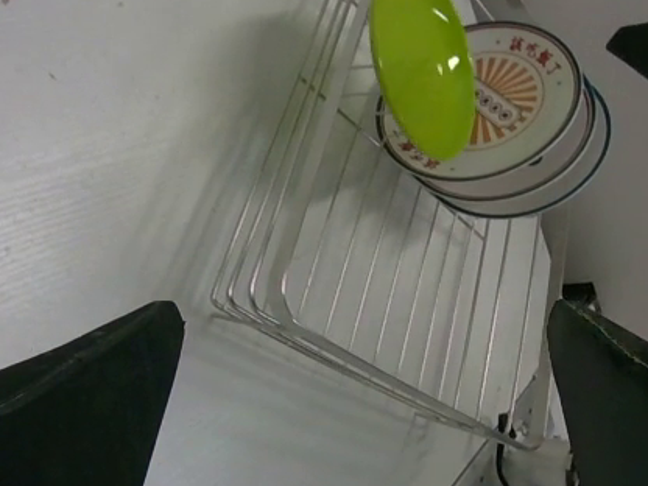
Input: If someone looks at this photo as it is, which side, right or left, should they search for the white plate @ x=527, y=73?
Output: right
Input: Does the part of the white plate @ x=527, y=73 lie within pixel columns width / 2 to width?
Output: yes
